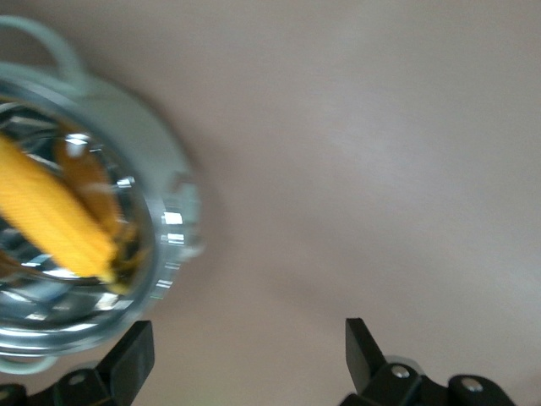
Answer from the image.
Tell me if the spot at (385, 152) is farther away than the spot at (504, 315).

No

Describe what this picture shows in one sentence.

A shiny metal pot with a pale outside and a yellow ear of corn in it sits at the left on a plain surface, with two black gripper fingers at the bottom edge.

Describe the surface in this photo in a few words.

A plain, smooth beige-grey surface

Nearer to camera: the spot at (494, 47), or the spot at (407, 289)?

The spot at (494, 47)

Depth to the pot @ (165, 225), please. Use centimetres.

26.7 cm

